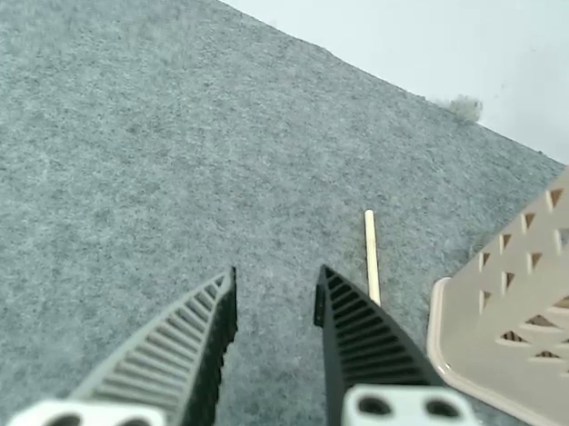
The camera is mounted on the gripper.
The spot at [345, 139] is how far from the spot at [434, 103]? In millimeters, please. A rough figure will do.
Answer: ~128mm
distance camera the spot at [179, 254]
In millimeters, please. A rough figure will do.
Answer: ~226mm
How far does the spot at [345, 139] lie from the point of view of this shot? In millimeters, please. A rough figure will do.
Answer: ~330mm
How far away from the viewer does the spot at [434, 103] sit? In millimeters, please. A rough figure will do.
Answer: ~399mm
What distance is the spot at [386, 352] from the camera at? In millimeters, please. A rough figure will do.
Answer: ~94mm
